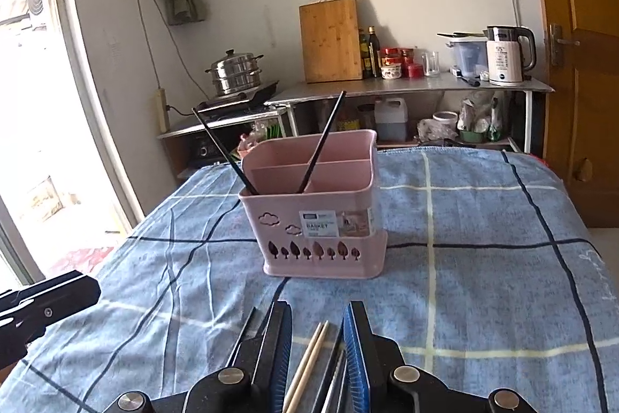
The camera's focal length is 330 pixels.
<question>If a scanner read the photo column by column starting from the right, which would it reach first: the black chopstick at 306,175 or the kettle at 505,57?</question>
<answer>the kettle</answer>
<question>If the black chopstick at 306,175 and the kettle at 505,57 were packed in a box in reverse order from how the photo shows them, which side would the black chopstick at 306,175 be on, right or left?</question>
<answer>right</answer>
<question>Counting pixel rows from the top of the image, which of the kettle at 505,57 or the black chopstick at 306,175 has the lower row index?</question>
<answer>the kettle</answer>
<question>If the photo is rotated 90 degrees clockwise, which ends up farther left: the kettle at 505,57 or the black chopstick at 306,175?</question>
<answer>the black chopstick</answer>
